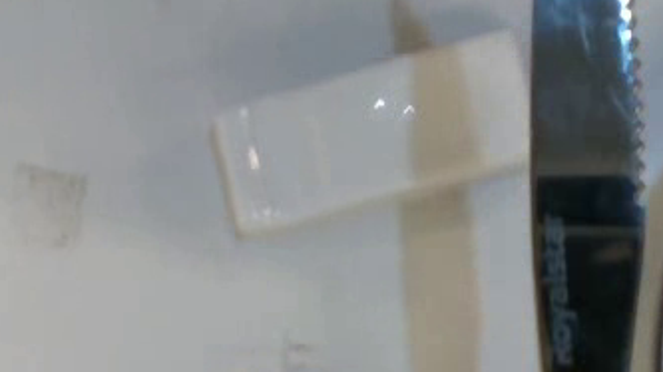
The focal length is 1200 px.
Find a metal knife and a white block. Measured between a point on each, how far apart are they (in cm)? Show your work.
Metal knife: at (586, 106), depth: about 16.0 cm
White block: at (405, 126), depth: about 27.7 cm
Difference in the image plane: about 2.7 cm
Depth difference = 27.7 - 16.0 = 11.7 cm
Total distance = sqrt(difference in the image plane^2 + depth difference^2) = sqrt(2.7^2 + 11.7^2) = 12.0 cm
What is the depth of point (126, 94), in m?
0.30
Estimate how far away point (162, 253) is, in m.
0.30
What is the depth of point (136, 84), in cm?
30.4
